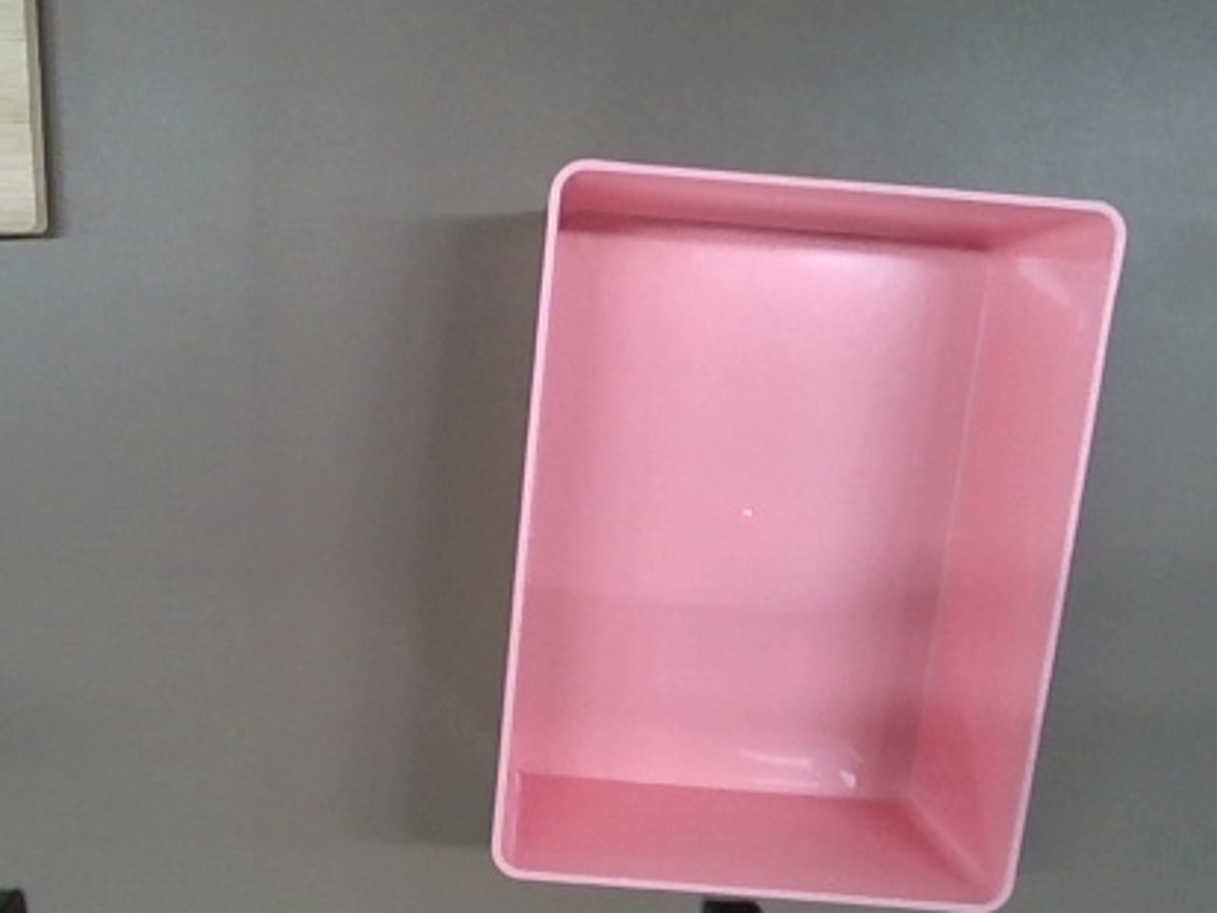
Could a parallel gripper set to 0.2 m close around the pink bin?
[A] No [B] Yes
A
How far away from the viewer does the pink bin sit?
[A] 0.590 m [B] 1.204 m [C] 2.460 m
A
